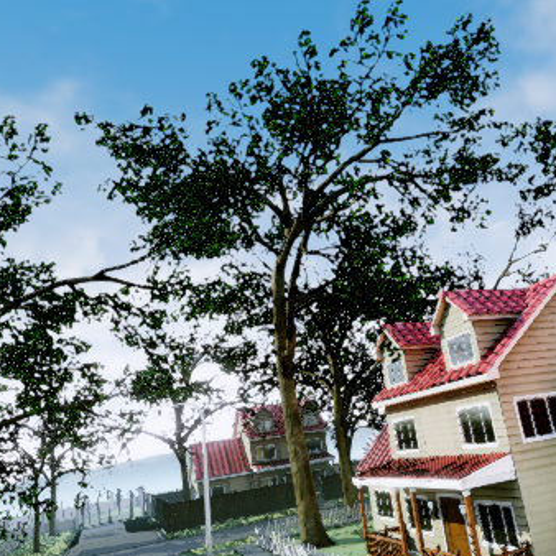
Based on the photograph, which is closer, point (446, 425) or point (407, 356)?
point (446, 425)

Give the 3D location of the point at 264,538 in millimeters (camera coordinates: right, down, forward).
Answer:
(-431, 14385, 30397)

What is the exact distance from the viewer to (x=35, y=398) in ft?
55.3

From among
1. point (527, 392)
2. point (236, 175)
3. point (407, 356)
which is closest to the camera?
point (527, 392)

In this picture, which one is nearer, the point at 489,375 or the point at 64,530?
the point at 489,375

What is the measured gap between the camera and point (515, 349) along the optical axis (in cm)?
1671

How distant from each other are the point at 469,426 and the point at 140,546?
31.6 m

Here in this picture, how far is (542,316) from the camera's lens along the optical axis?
17.4 m

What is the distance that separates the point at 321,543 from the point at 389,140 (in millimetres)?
23331

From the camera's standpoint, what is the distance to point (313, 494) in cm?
2871

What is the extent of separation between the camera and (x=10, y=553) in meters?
48.4

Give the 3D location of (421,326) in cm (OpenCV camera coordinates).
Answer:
(662, 216, 2303)

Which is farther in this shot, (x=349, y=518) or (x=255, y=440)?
(x=255, y=440)

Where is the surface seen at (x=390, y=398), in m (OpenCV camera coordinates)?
(5.13, 5.27, 22.90)

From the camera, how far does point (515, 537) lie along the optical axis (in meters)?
15.5

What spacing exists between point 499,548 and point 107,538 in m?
42.0

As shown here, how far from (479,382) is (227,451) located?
43.7 meters

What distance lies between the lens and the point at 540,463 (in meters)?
15.6

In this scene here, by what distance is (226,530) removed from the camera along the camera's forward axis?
41.9 meters

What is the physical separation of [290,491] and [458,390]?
35045 millimetres

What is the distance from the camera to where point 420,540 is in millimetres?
17364

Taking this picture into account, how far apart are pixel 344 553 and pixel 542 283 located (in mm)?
15718

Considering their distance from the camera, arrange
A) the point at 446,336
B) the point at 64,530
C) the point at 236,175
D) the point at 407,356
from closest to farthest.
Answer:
1. the point at 446,336
2. the point at 407,356
3. the point at 236,175
4. the point at 64,530
